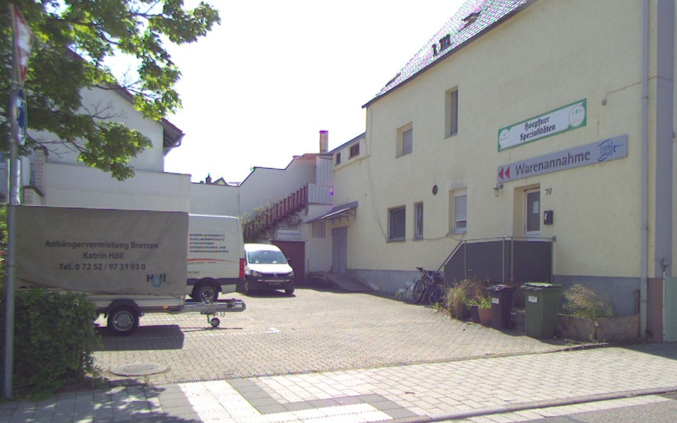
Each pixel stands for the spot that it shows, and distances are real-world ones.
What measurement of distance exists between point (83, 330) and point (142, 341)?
10.3 ft

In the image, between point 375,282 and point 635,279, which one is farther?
point 375,282

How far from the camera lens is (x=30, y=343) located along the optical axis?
5.96m

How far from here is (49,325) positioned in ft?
19.9

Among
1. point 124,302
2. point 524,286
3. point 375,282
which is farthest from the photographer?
point 375,282

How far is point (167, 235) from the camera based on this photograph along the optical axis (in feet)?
33.7

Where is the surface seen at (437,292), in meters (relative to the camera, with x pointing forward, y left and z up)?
(15.88, -3.06, -2.41)

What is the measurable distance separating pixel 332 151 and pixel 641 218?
16855 mm

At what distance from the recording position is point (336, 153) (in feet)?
84.4

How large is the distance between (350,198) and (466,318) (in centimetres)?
1187

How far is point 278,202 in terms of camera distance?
25059 mm

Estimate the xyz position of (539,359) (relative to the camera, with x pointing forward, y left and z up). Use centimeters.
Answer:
(809, -318, -225)

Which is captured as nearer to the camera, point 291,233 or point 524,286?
point 524,286

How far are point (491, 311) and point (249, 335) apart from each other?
17.3 feet

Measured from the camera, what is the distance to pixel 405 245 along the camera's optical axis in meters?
18.9

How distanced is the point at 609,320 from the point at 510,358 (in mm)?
3105

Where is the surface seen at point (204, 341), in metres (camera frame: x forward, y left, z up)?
(9.28, 2.42, -2.26)

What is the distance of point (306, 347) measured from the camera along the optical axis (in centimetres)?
900

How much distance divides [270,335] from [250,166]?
55.7 ft

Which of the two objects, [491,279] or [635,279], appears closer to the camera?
[635,279]

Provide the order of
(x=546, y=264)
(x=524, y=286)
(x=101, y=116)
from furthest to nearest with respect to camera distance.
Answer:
1. (x=546, y=264)
2. (x=524, y=286)
3. (x=101, y=116)

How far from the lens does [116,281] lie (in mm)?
9848

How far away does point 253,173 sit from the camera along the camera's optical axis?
84.6ft
